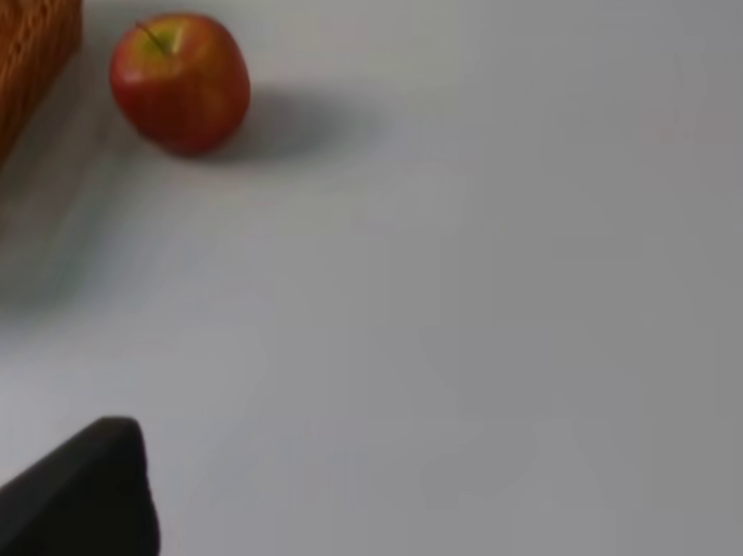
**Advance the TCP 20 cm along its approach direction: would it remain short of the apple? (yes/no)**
yes

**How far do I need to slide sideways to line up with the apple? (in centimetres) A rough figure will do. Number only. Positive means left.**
15

